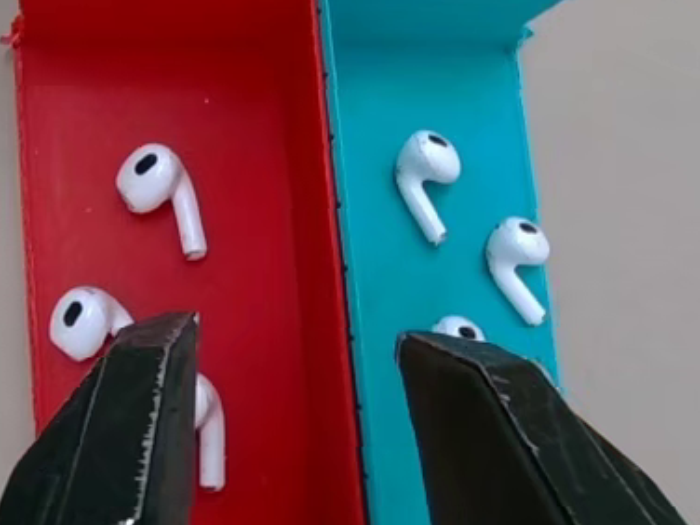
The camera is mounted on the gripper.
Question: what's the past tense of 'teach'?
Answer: it's 'taught'

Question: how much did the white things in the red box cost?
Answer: i can't tell their price from a photo.

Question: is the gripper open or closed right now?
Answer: it's open

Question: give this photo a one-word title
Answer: sorting

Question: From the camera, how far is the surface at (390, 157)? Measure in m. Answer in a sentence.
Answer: That's 0.23 m.

